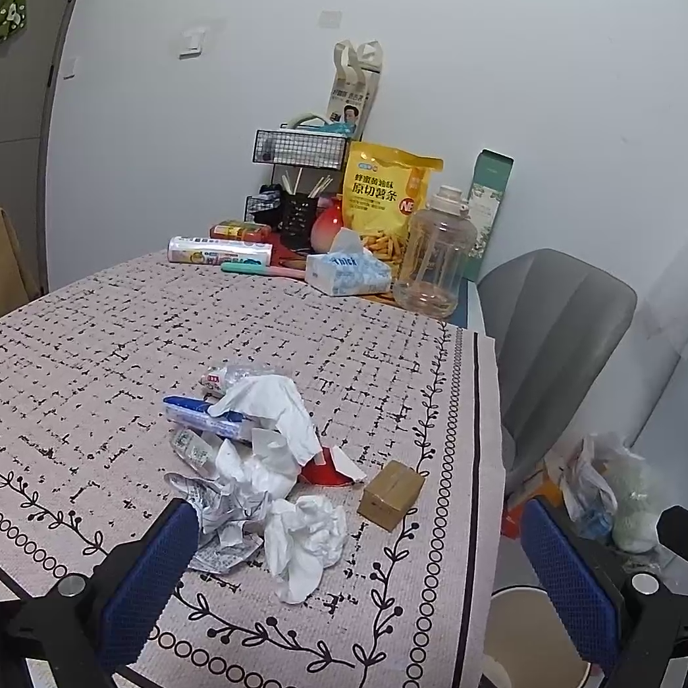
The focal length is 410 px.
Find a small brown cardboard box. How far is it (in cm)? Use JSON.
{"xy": [389, 493], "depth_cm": 28.8}
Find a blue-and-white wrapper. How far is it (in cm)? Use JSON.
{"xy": [199, 414], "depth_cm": 29.3}
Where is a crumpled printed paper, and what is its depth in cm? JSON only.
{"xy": [220, 519], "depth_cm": 21.0}
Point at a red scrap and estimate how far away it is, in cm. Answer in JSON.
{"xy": [325, 469], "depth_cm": 31.3}
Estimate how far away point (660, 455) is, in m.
0.988
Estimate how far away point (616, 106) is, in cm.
74.1
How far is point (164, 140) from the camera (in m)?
1.109
